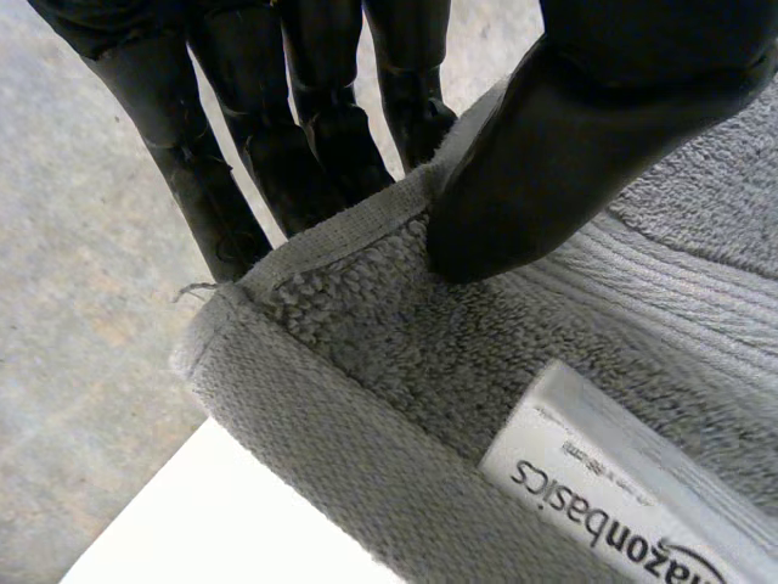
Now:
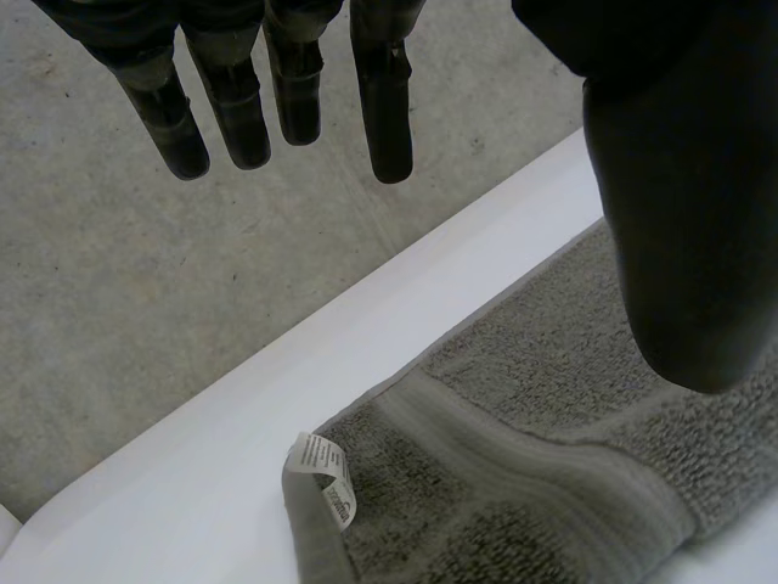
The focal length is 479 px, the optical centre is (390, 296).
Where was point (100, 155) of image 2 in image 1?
[37, 195]
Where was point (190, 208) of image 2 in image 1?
[149, 235]
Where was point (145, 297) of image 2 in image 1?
[120, 338]
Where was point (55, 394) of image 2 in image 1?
[43, 464]
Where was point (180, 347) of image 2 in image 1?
[169, 383]
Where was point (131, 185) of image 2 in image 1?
[80, 222]
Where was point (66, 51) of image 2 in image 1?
out of view
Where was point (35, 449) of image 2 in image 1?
[33, 528]
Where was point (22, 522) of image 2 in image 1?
out of view
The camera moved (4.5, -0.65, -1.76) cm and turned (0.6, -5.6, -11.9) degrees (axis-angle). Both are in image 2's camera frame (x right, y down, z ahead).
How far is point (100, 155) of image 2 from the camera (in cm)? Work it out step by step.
In image 1: (37, 195)
Lens distortion: small
Without the rotation = (37, 195) rotated by (-0.6, 5.6, 11.9) degrees = (130, 145)
Parallax in x = 130 - 100 = 30 px
Pixels from centre = 130 - 390 = -260 px
Depth = (focal length · move right - pixels from centre · move ahead) / parallax = (479 · 4.5 - (-260) · (-1.76)) / 30 = (2155.5 - 457.6) / 30 = 1697.9 / 30 = 56.6 cm
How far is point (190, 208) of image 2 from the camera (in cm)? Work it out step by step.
In image 1: (149, 235)
Lens distortion: small
Without the rotation = (149, 235) rotated by (-0.6, 5.6, 11.9) degrees = (221, 201)
Parallax in x = 221 - 190 = 31 px
Pixels from centre = 221 - 390 = -169 px
Depth = (focal length · move right - pixels from centre · move ahead) / parallax = (479 · 4.5 - (-169) · (-1.76)) / 31 = (2155.5 - 297.44) / 31 = 1858.06 / 31 = 59.9 cm
